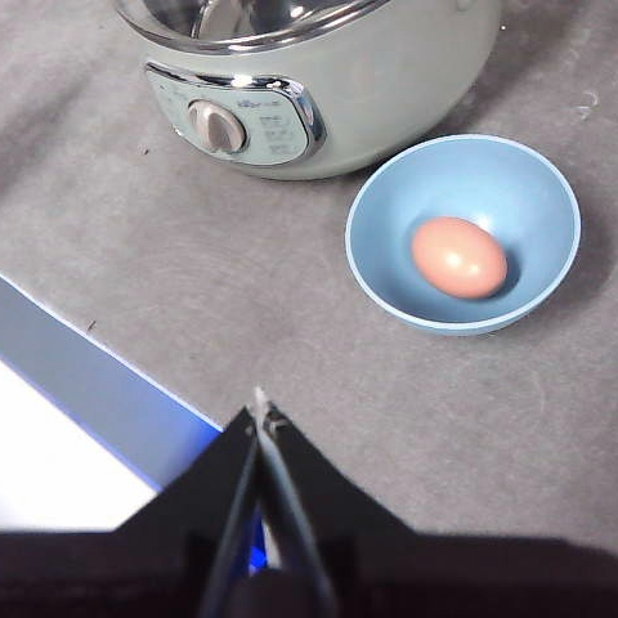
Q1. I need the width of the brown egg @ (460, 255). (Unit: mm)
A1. 57

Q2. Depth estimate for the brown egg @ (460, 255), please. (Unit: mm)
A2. 332

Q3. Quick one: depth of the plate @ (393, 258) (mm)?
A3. 363

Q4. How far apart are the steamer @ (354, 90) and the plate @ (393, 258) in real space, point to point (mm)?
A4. 102

